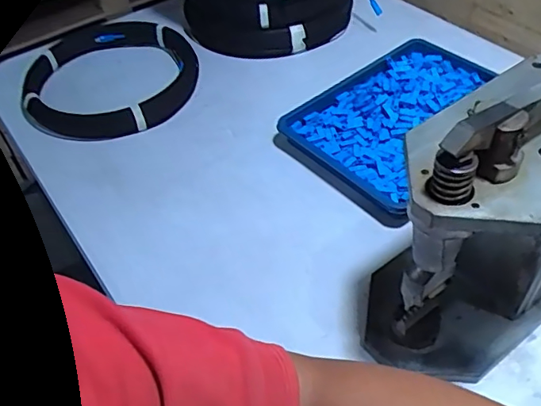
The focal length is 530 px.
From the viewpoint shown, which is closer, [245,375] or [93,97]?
[245,375]

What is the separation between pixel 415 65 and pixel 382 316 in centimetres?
44.1

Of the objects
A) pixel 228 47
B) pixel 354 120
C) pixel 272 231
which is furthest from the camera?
pixel 228 47

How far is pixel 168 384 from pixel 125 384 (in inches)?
0.90

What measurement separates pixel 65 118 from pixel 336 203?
1.371ft

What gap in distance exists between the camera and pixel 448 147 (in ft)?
1.205

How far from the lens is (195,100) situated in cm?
84.5

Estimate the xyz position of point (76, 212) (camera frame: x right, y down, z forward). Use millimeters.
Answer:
(-269, 13, 731)

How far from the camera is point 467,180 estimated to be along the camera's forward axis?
38.0cm

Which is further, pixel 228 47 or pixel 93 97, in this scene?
pixel 228 47

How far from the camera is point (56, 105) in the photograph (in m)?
0.778

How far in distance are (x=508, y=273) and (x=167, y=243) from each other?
40.1 centimetres

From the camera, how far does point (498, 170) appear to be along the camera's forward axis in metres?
0.394

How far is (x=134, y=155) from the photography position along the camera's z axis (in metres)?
0.761

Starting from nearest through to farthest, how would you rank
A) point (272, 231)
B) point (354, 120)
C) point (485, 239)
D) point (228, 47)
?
point (485, 239)
point (272, 231)
point (354, 120)
point (228, 47)

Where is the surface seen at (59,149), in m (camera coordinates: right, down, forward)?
(-0.313, -0.080, 0.785)

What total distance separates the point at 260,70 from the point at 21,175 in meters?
0.422

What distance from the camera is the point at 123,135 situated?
0.775 metres

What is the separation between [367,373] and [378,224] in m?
0.338

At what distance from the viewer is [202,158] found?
29.92 inches

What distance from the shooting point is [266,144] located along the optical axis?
30.32 inches

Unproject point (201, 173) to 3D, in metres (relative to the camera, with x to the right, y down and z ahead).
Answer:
(-0.096, -0.041, 0.735)

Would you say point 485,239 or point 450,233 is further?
point 485,239
